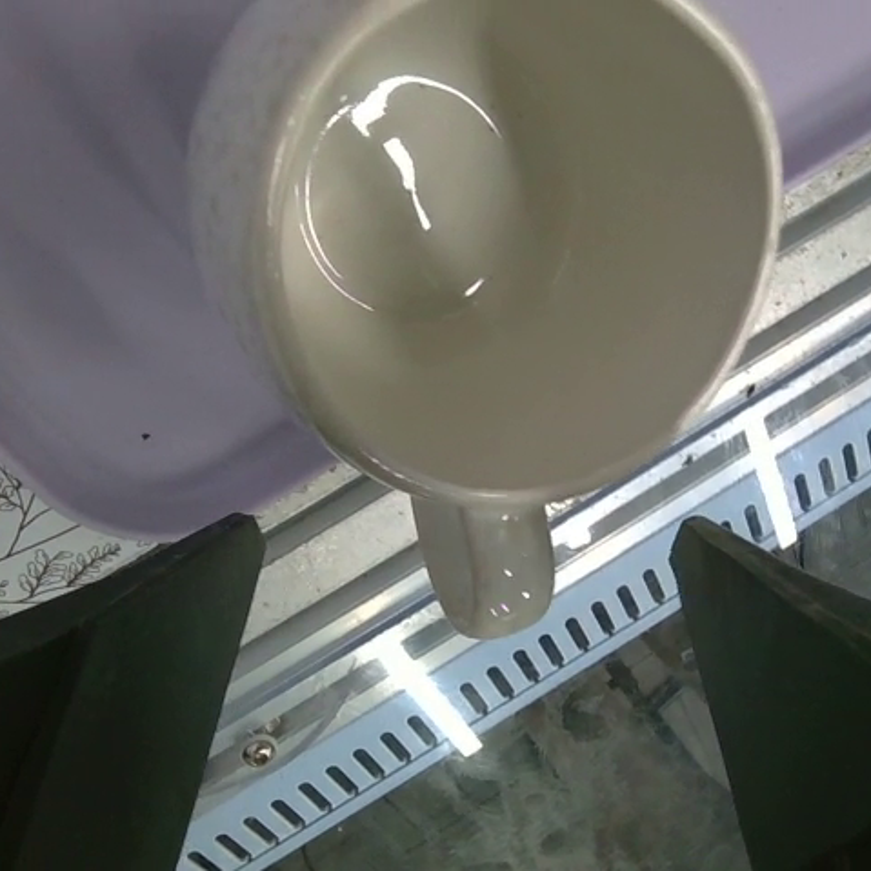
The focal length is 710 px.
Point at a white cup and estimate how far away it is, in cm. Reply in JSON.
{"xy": [488, 217], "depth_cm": 17.1}
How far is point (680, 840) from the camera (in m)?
0.333
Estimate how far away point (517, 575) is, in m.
0.131
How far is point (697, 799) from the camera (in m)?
0.323
